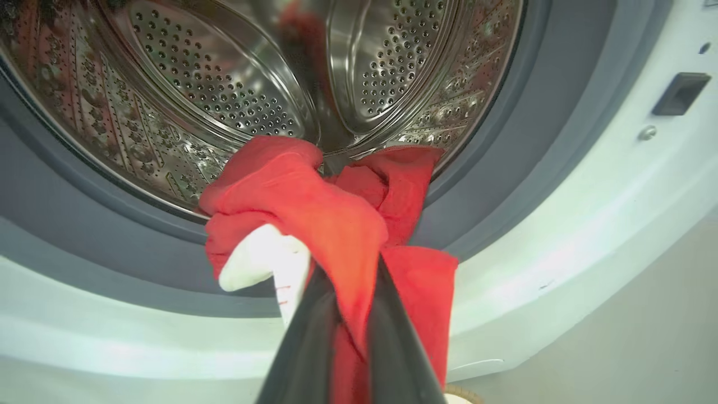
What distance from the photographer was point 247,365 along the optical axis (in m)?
0.258

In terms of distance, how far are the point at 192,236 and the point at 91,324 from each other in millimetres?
93

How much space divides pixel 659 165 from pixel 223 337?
13.79 inches

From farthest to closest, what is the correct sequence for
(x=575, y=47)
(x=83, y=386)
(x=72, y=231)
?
(x=83, y=386) > (x=72, y=231) > (x=575, y=47)

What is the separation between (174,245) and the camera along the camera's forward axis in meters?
0.212

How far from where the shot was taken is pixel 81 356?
0.656 feet

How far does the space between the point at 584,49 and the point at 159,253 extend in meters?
0.280

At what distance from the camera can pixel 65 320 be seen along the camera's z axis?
184 millimetres

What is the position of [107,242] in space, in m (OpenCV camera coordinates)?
(-0.172, 0.016, 0.179)

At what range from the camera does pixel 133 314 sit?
0.642 feet

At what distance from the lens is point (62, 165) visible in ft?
0.606

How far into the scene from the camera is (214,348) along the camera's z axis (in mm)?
247

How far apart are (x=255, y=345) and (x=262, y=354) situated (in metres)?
0.013

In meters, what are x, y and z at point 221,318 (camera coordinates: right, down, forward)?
(-0.114, 0.083, 0.222)

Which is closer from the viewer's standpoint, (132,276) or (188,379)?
(132,276)

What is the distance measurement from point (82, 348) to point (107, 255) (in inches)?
3.83

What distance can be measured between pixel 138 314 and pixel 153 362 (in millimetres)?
63

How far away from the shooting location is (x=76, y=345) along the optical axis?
0.198 m

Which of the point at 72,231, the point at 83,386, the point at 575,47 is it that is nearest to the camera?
the point at 575,47

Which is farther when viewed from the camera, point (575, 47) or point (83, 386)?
point (83, 386)

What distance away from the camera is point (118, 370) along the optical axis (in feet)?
0.704

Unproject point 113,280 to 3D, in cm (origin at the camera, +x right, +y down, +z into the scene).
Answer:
(-16.0, 4.0, 17.0)

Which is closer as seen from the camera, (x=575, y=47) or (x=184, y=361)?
(x=575, y=47)
